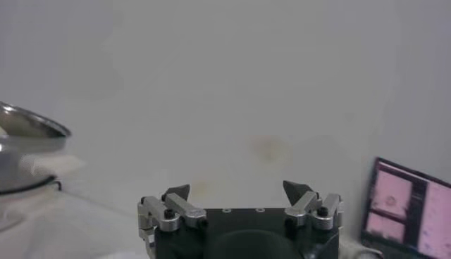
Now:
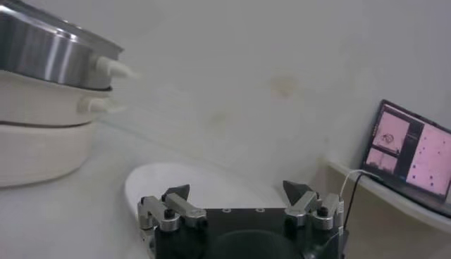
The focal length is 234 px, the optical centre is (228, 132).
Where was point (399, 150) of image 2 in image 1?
[404, 214]
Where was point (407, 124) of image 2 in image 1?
[409, 183]
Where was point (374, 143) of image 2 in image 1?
[373, 207]
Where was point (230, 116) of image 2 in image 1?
[210, 182]
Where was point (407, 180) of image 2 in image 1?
[420, 250]
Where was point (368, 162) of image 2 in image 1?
[369, 230]
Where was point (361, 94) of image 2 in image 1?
[352, 152]
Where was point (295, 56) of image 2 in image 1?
[276, 117]
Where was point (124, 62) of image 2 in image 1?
[99, 130]
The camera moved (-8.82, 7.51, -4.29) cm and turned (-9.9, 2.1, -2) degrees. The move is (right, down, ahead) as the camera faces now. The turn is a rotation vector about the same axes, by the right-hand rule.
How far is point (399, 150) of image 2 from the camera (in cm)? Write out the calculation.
In image 1: (404, 214)
Lens distortion: small
Without the rotation = (404, 214) rotated by (9.9, -2.1, 2) degrees = (381, 175)
Parallax in y = 175 - 150 = 25 px
Pixels from centre = 175 - 132 = 43 px
Depth = (focal length * move down - pixels from centre * move ahead) / parallax = (234 * 7.51 - 43 * (-4.29)) / 25 = (1757.34 - (-184.47)) / 25 = 1941.81 / 25 = 77.7 cm
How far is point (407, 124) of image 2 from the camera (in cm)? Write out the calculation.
In image 1: (409, 183)
Lens distortion: small
Without the rotation = (409, 183) rotated by (9.9, -2.1, 2) degrees = (391, 147)
Parallax in y = 147 - 124 = 23 px
Pixels from centre = 147 - 132 = 15 px
Depth = (focal length * move down - pixels from centre * move ahead) / parallax = (234 * 7.51 - 15 * (-4.29)) / 23 = (1757.34 - (-64.35)) / 23 = 1821.69 / 23 = 79.2 cm
